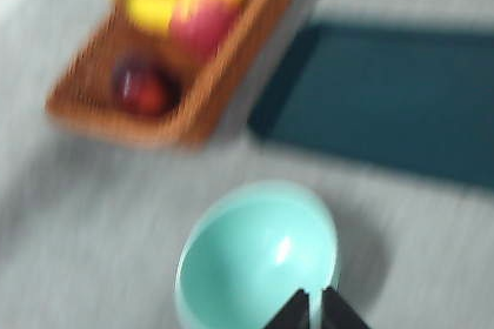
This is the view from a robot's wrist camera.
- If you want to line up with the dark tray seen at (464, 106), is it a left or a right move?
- Right
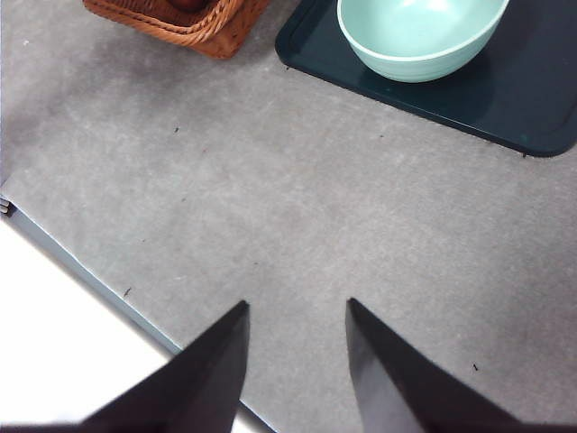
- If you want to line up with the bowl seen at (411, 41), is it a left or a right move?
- Right
